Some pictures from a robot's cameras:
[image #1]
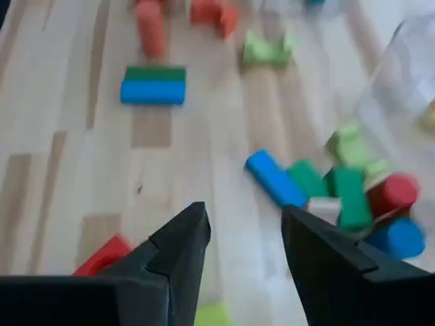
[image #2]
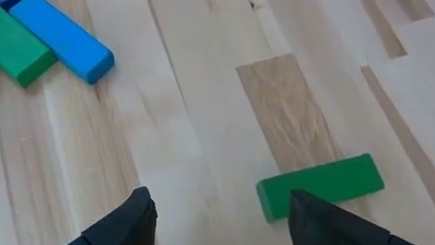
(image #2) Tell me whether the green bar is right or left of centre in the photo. right
